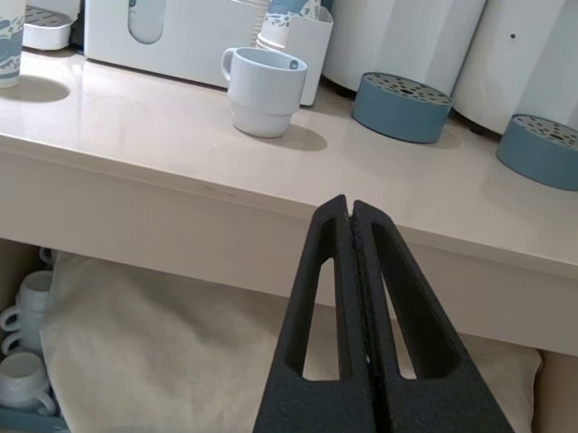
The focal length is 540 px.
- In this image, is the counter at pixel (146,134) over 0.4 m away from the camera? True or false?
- True.
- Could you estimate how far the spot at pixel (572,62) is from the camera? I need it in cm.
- 67.9 cm or so.
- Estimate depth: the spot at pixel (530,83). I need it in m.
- 0.701 m, roughly.
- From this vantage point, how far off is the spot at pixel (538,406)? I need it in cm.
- That's 78.7 cm.
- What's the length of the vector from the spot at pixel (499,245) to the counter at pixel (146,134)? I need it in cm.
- 33.2 cm
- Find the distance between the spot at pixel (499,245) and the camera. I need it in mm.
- The depth is 470 mm.
